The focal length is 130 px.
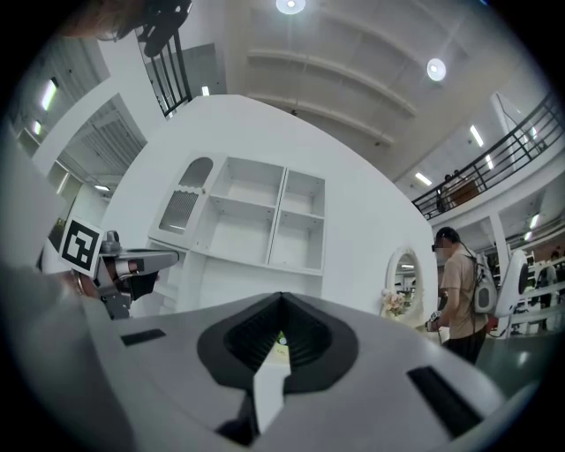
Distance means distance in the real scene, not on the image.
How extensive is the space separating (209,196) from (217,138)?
903 millimetres

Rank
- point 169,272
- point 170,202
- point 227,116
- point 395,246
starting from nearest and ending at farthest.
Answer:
point 170,202 < point 169,272 < point 395,246 < point 227,116

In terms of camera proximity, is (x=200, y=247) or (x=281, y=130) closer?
(x=200, y=247)

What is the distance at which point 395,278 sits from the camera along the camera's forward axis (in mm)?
962

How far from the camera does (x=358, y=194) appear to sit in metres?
1.205

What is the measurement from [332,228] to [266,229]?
51.7 cm

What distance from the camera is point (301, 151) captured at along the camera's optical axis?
4.118ft

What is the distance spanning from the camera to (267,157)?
1.139 meters

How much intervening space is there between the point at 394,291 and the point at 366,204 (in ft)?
2.777

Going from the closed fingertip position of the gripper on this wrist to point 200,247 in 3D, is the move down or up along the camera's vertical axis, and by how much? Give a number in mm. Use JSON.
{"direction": "down", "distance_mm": 66}

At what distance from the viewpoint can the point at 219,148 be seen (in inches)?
42.65

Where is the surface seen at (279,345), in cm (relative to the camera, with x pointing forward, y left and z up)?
(57.6, 2.3, -64.0)

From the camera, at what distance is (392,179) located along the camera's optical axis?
4007mm

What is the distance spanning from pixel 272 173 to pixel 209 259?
0.731 metres

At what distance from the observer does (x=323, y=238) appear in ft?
2.335

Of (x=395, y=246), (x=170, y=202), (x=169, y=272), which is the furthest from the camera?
(x=395, y=246)

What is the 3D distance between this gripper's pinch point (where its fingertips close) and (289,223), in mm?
789

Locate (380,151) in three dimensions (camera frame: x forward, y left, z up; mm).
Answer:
(4121, -3774, 2968)

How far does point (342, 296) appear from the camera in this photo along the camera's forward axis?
0.860 m

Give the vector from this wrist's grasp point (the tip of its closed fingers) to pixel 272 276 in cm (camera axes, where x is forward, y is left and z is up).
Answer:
(73.4, 6.8, -27.5)

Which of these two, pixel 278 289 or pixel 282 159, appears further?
pixel 282 159

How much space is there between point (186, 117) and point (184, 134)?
1.542 feet

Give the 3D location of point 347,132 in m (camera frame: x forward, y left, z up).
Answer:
(3.933, -2.293, 3.399)

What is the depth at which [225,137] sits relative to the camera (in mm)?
1151

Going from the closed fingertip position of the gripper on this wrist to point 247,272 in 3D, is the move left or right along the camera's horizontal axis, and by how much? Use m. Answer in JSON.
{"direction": "left", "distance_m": 0.228}

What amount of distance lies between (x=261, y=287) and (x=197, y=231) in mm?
514

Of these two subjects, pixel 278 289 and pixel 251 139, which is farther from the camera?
pixel 251 139
